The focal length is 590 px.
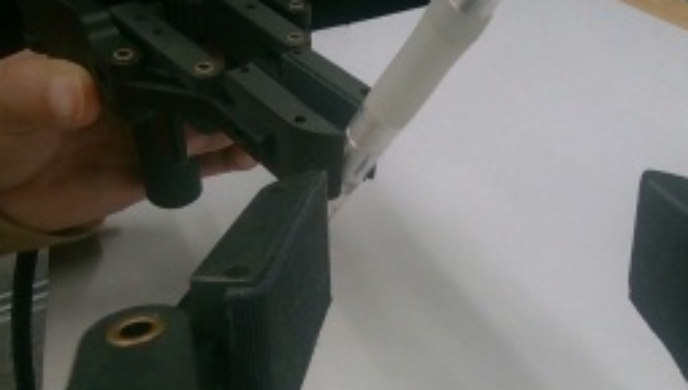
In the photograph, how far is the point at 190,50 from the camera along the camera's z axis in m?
0.174

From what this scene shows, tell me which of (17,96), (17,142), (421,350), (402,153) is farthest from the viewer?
(402,153)

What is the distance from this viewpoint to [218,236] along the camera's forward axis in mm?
323

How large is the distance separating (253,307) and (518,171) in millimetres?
295

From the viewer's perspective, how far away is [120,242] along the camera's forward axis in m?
0.328

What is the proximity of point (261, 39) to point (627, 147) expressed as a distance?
25.6 centimetres

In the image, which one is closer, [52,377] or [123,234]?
[52,377]

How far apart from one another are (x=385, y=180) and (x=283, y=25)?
0.170 metres

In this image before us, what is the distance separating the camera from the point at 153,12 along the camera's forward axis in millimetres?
201

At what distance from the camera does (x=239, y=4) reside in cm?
19.6

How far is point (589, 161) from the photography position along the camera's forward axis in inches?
13.39

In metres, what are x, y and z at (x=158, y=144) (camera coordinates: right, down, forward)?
(-0.073, -0.020, 0.246)

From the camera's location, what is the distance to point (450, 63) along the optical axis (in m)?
0.119

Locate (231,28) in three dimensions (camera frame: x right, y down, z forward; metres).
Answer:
(-0.037, -0.055, 0.199)

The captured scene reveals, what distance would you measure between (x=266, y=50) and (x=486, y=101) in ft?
0.825

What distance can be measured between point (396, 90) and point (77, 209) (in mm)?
189

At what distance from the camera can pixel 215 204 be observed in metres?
0.344

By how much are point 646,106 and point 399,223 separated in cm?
20.4

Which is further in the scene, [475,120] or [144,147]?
[475,120]

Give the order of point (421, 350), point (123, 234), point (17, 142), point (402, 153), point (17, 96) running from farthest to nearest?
1. point (402, 153)
2. point (123, 234)
3. point (421, 350)
4. point (17, 142)
5. point (17, 96)

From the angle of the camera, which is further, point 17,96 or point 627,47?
point 627,47

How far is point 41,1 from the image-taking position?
18.5cm

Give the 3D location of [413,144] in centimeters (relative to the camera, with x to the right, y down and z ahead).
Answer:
(4.5, -3.2, 37.2)
